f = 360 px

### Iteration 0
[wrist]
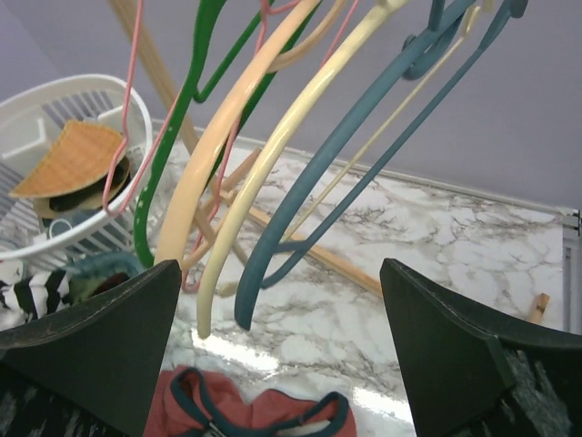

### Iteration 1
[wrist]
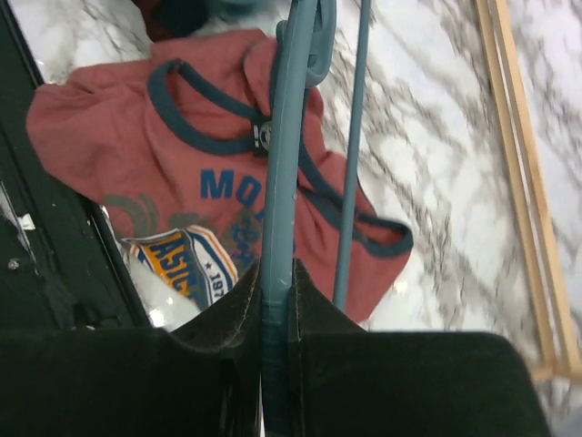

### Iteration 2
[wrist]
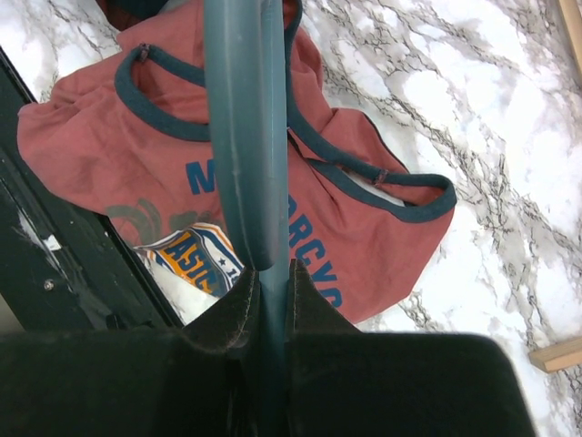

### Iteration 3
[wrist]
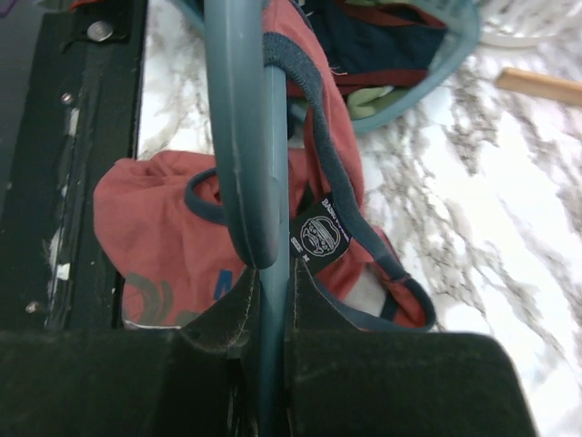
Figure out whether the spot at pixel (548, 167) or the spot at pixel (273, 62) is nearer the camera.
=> The spot at pixel (273, 62).
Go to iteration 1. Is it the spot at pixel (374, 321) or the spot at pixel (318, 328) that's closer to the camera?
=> The spot at pixel (318, 328).
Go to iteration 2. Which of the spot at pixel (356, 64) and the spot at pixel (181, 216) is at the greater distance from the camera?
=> The spot at pixel (356, 64).
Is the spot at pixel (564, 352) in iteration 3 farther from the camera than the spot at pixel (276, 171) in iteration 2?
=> Yes.
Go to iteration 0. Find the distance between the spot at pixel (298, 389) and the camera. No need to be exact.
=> 555 millimetres.
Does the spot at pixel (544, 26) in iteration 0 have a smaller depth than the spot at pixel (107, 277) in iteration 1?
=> No.
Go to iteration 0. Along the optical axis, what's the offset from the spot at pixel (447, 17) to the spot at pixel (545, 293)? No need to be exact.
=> 375 millimetres.
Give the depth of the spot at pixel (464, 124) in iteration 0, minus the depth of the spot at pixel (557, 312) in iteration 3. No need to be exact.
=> 237 millimetres.
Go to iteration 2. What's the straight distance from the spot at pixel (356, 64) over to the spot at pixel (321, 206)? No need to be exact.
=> 160 millimetres.
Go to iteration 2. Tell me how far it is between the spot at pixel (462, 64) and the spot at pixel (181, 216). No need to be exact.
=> 314 millimetres.
